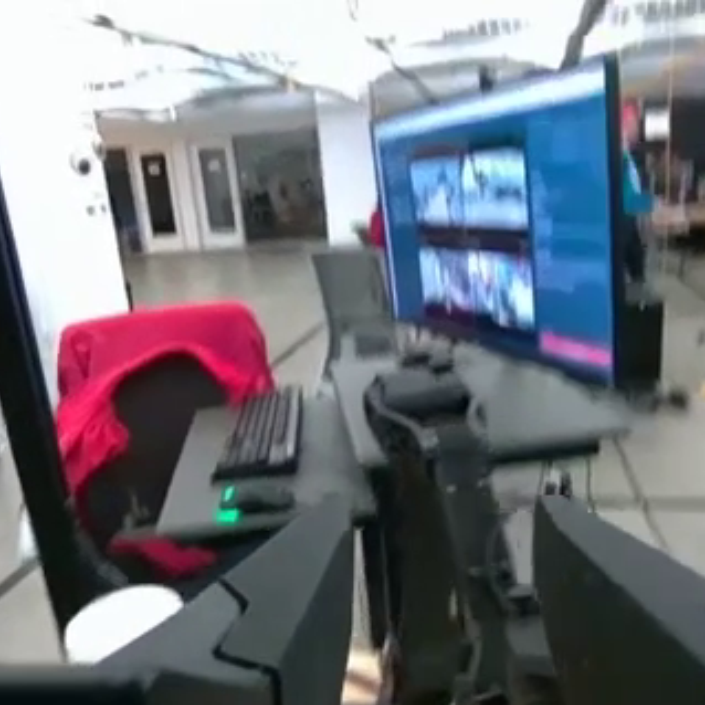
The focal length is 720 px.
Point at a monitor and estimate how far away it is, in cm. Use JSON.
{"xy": [496, 162], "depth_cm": 108.9}
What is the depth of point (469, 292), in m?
1.249
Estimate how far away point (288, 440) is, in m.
1.333
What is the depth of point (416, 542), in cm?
62.5
